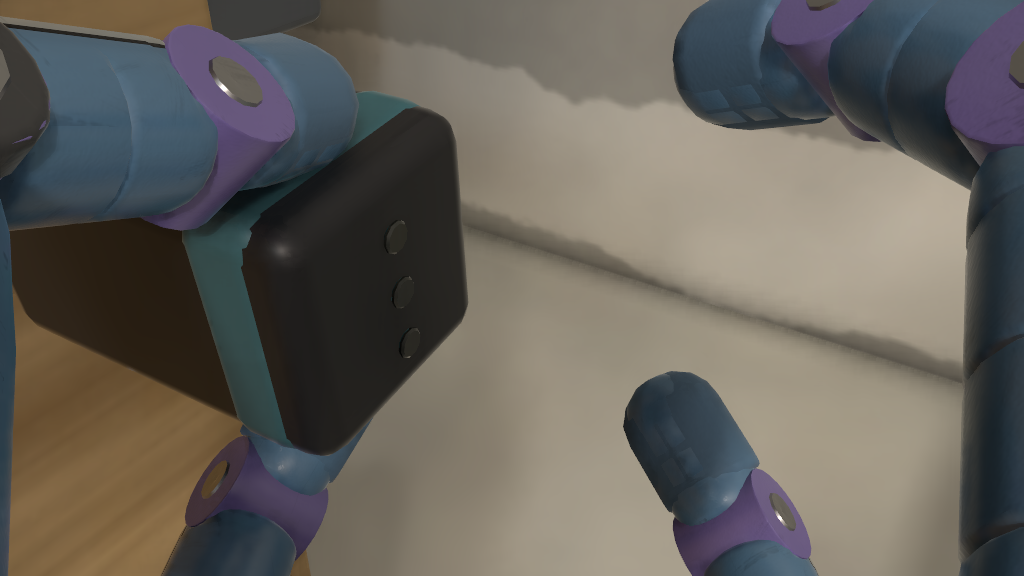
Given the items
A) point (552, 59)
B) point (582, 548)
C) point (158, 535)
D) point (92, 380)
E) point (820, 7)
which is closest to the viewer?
point (820, 7)

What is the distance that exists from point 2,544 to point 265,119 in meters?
0.069

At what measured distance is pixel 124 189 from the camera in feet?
0.338

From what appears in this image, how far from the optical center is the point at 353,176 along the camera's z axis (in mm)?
146

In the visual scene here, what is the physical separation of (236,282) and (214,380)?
0.031m

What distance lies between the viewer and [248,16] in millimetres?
792

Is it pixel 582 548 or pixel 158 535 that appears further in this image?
pixel 582 548

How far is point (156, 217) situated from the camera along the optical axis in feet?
0.396

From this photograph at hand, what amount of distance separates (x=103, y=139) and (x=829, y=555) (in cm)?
67.7

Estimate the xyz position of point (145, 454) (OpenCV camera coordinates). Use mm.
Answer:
(-118, 54, 294)

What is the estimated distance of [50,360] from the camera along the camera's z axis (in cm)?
25.3

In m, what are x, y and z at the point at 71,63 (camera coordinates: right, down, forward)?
(-0.046, -0.023, 0.095)

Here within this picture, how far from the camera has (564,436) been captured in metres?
0.784

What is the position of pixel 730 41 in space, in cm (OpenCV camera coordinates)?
(3.2, -3.6, 13.2)

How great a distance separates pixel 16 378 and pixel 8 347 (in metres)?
0.197

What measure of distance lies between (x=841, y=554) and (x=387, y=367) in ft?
1.983

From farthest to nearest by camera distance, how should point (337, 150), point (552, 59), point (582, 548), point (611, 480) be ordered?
1. point (552, 59)
2. point (611, 480)
3. point (582, 548)
4. point (337, 150)

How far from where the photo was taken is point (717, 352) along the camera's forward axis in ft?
2.899

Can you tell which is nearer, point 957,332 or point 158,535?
point 158,535

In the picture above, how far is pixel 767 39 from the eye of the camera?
12.7 cm

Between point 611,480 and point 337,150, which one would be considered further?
point 611,480

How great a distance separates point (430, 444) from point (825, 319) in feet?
1.329

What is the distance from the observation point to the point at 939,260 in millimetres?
801
